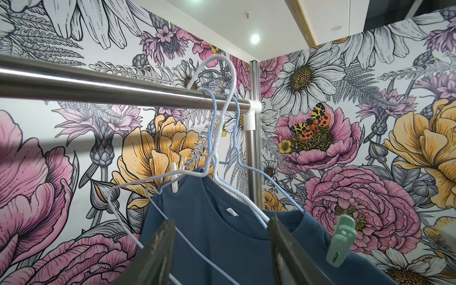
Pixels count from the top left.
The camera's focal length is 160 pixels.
Pointing the fingers straight at the mint green clothespin calls for a shift of 11.3 cm right and 5.6 cm down.
The distance separating the dark navy cloth t-shirt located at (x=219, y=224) from the fingertips is 19.8 cm.
In the pointing direction, the distance still to close between the jaws and the mint green clothespin is 3.1 cm.
